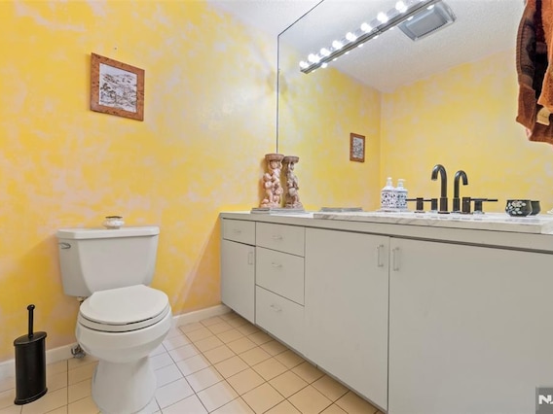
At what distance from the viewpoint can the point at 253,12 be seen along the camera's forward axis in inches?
77.6

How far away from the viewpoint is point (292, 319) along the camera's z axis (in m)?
1.34

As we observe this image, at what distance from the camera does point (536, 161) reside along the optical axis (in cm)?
118

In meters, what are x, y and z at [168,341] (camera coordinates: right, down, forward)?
(-0.65, 0.82, 1.62)

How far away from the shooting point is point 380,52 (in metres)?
1.83

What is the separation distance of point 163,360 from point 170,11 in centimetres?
214

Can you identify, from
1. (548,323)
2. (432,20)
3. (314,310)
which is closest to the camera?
(548,323)

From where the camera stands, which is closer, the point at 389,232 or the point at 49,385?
the point at 389,232

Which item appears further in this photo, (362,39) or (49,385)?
(362,39)

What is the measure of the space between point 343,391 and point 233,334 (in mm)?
777

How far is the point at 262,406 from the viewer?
1.10 m

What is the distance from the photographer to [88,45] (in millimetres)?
1474

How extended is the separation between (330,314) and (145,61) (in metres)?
1.81

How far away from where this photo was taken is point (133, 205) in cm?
162

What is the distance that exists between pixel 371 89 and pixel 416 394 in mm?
1902

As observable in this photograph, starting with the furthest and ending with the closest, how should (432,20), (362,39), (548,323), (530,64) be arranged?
(362,39)
(432,20)
(530,64)
(548,323)

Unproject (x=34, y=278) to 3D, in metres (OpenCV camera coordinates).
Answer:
(-1.21, 0.36, 1.36)

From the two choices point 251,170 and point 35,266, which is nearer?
point 35,266

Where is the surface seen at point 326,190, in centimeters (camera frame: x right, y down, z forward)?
(46, -14, 234)

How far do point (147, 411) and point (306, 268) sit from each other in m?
0.87

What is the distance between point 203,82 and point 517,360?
2114 mm

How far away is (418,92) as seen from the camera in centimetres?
167

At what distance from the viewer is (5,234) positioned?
1.29 meters
